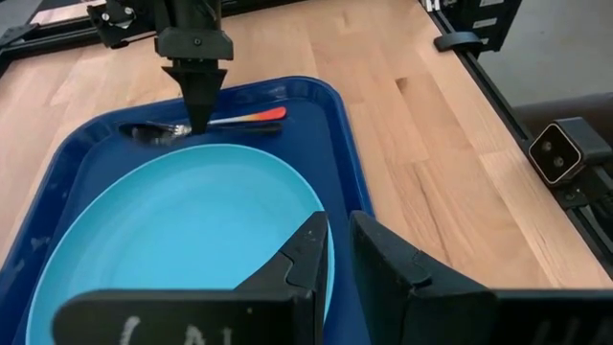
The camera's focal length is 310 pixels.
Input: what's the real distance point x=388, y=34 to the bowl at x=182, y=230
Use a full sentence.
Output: Point x=388, y=34 and the bowl at x=182, y=230 are 381 mm apart.
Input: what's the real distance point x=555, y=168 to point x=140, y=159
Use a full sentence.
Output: Point x=555, y=168 and point x=140, y=159 are 432 mm apart.
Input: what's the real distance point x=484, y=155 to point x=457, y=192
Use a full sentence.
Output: Point x=484, y=155 and point x=457, y=192 are 55 mm apart.
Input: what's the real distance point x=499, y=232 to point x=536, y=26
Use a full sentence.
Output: Point x=499, y=232 and point x=536, y=26 are 1841 mm apart.
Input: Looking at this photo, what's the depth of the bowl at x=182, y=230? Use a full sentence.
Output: The bowl at x=182, y=230 appears at a camera distance of 303 mm.
